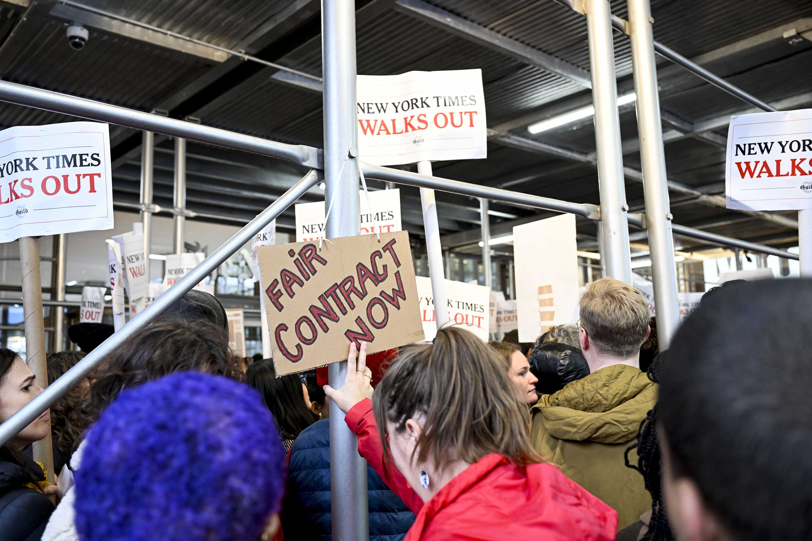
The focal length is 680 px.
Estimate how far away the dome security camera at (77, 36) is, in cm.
493.8
